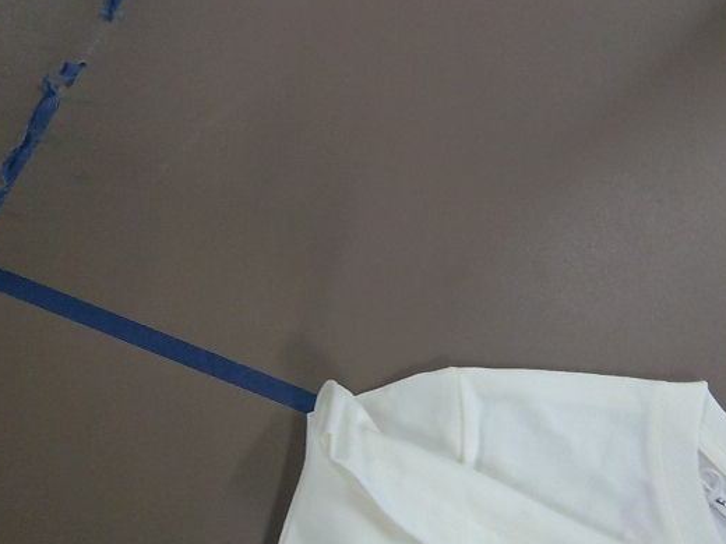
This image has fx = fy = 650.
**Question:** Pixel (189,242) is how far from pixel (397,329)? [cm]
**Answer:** Close to 11.0 centimeters.

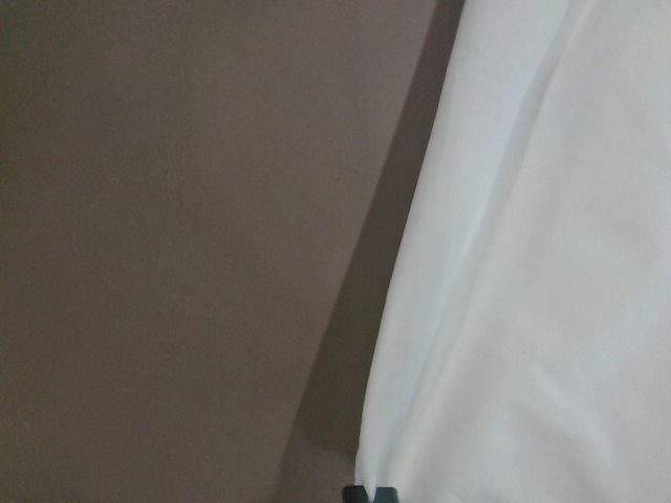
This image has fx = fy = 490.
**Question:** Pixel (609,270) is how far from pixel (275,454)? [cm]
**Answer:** Close to 14.8 centimeters.

